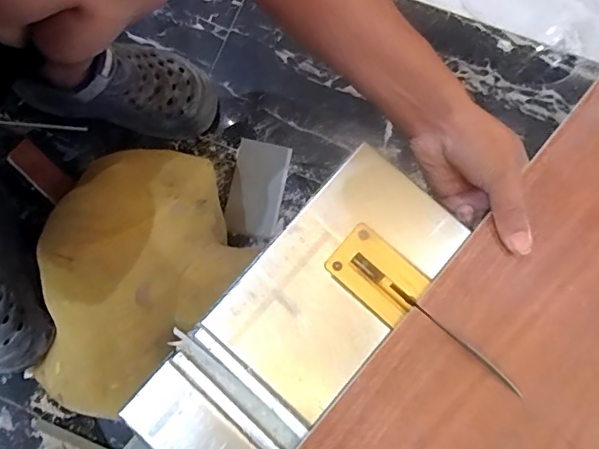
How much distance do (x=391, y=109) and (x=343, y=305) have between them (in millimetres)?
175

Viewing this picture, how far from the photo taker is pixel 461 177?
16.48 inches

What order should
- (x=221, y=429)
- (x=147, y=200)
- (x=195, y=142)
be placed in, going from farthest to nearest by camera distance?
(x=195, y=142) → (x=147, y=200) → (x=221, y=429)

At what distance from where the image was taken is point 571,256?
403mm

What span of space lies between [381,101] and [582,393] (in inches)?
10.86

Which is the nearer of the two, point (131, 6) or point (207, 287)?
point (131, 6)

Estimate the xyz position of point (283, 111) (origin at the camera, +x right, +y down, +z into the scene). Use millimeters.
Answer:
(-27, -172, 683)

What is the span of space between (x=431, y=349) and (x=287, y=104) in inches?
16.84

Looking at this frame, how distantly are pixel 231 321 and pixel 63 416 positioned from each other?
381 mm

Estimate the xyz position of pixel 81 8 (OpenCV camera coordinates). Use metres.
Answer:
(-0.149, -0.147, 0.293)

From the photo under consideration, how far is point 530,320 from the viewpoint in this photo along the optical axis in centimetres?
39.1

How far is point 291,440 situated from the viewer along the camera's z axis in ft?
1.209

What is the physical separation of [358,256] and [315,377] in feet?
0.330

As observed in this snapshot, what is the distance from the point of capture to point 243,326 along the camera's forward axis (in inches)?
14.73

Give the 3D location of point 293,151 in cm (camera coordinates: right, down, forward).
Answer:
(-1.1, -10.9, 67.9)

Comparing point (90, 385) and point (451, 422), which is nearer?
point (451, 422)

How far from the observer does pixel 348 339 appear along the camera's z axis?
379mm

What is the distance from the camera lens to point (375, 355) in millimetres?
377

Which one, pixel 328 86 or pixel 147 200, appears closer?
pixel 147 200

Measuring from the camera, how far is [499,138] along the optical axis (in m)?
0.383

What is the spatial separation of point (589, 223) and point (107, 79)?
0.548 m

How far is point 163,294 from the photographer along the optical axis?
19.56 inches

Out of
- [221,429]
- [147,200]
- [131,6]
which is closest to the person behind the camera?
[131,6]
